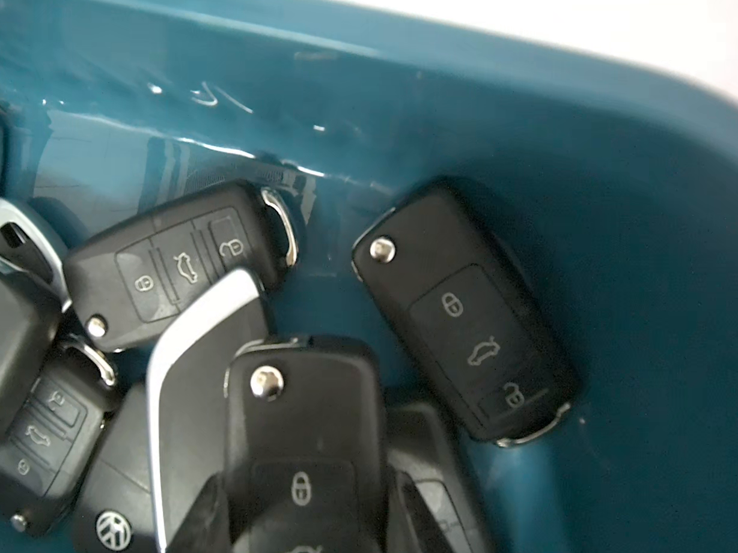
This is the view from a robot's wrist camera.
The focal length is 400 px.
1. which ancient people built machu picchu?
the inca built machu picchu in the 15th century.
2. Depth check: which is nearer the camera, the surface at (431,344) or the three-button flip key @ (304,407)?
The three-button flip key @ (304,407).
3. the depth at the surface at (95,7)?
Approx. 63 mm.
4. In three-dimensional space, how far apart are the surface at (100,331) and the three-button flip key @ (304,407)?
Approx. 71 mm.
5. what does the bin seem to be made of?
smooth, shiny plastic
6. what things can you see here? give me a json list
["car key fobs", "blue bin", "gripper fingers"]
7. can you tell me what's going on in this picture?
a gripper is reaching into a blue bin with a bunch of black car key fobs, and one of them is right between its fingers.
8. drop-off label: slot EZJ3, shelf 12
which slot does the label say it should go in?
it should go in slot EZJ3.
